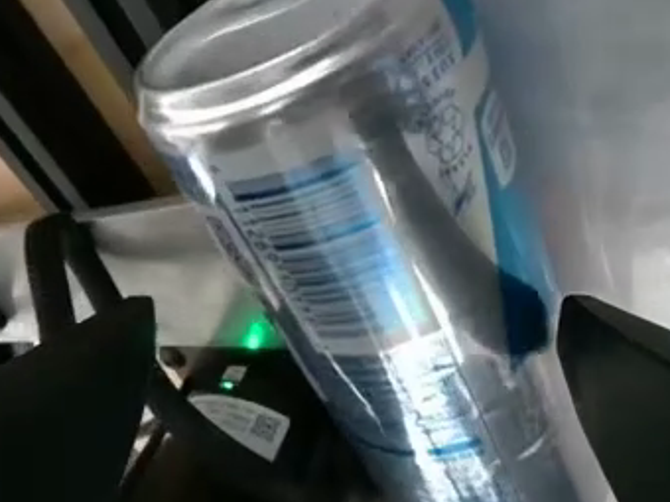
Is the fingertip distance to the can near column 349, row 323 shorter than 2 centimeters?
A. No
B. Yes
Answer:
B
